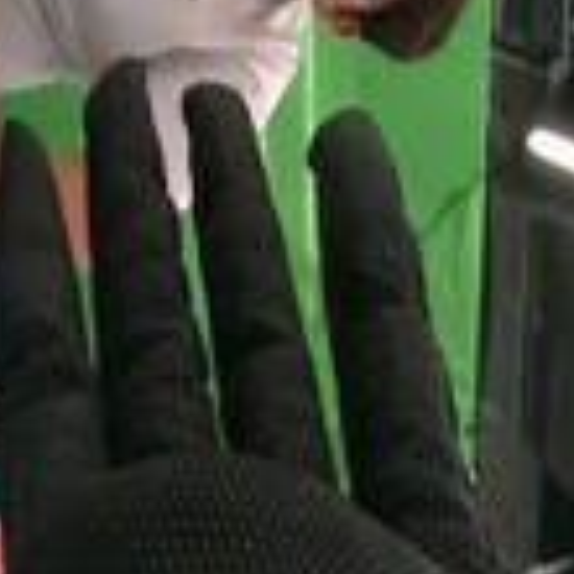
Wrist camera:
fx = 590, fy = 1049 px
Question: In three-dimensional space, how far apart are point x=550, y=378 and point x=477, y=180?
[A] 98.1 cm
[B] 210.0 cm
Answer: A

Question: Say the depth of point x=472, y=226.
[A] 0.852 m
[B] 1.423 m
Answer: B

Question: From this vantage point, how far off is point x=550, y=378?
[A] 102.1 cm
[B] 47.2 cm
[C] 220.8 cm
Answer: C

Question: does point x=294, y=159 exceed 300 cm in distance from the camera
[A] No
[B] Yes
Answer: A

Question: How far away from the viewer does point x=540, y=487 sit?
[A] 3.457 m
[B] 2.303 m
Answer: B

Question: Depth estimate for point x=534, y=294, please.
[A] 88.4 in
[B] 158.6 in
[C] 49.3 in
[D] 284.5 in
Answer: A

